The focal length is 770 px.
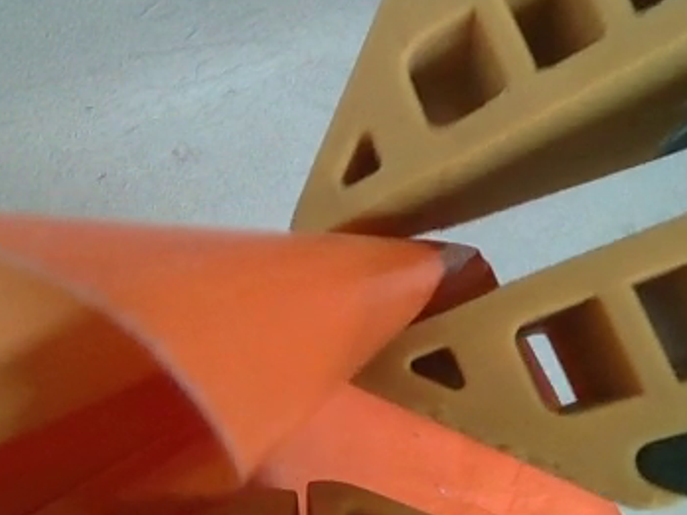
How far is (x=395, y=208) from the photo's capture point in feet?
0.30

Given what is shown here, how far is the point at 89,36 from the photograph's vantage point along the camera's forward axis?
24.8 cm

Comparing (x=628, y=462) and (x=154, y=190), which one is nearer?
(x=628, y=462)

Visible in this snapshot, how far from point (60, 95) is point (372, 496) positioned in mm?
197

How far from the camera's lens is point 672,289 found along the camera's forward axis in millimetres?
82

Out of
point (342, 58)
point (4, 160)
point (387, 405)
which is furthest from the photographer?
point (342, 58)

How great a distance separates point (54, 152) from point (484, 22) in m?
0.18

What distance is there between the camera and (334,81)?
0.29 meters

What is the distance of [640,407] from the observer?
78mm

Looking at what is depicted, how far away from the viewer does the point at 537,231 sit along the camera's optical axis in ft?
1.10

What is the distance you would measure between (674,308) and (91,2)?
0.22 m

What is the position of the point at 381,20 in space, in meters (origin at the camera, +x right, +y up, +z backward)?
(0.004, 0.028, -0.091)

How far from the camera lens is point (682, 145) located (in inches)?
4.90

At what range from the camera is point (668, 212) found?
38.0cm

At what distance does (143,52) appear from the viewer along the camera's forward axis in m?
0.26

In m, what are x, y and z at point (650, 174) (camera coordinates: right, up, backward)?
(0.147, 0.040, -0.379)

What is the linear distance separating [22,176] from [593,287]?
0.20m

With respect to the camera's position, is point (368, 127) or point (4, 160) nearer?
point (368, 127)

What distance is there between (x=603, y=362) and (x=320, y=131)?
0.704 feet

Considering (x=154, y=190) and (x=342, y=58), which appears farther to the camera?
(x=342, y=58)

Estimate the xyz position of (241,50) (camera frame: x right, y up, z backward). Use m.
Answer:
(-0.037, 0.076, -0.277)

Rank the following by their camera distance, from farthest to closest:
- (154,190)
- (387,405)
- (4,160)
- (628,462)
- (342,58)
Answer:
1. (342,58)
2. (154,190)
3. (4,160)
4. (387,405)
5. (628,462)

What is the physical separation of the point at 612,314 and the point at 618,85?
2.4cm
